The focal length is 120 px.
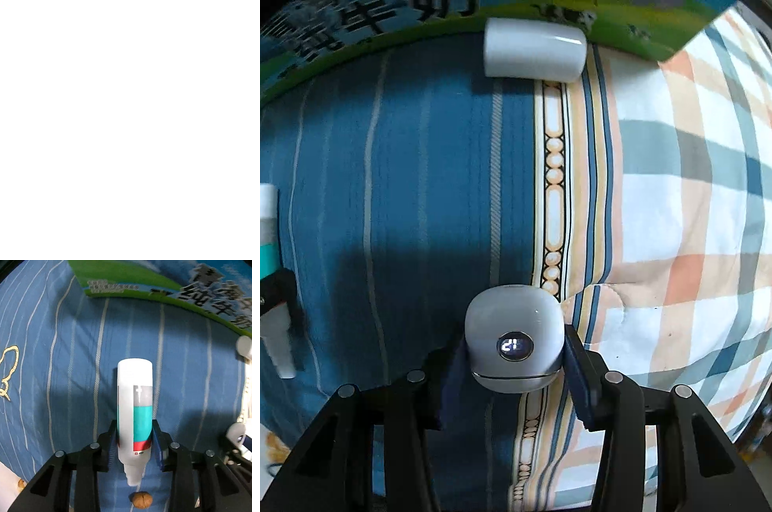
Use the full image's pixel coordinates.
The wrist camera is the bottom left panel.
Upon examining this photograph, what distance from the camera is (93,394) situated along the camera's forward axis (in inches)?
4.71

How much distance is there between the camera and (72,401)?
0.12 meters

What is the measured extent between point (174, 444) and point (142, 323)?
4.59 inches

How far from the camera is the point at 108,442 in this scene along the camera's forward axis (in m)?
0.08

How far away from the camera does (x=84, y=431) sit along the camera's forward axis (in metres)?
0.12

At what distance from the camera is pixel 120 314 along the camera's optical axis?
0.11m

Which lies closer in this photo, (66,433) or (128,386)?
(128,386)

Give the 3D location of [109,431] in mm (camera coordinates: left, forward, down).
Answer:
(14, 95, 38)

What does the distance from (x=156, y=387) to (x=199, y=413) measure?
6.4 centimetres

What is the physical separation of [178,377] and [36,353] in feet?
0.58

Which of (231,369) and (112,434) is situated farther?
(231,369)

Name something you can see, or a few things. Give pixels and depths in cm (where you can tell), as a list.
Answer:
- walnut (141, 499)
- bottle (134, 407): 9.0 cm
- striped bedsheet (65, 376): 12.0 cm
- white cylinder (247, 349)
- green milk carton (132, 285)

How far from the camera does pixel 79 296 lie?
11.1cm

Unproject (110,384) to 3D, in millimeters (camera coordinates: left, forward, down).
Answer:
(16, 118, -1)

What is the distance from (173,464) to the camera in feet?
0.19

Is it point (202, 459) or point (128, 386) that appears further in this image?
point (128, 386)

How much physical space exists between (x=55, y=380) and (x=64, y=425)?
5.4cm

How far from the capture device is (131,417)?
9.1 centimetres
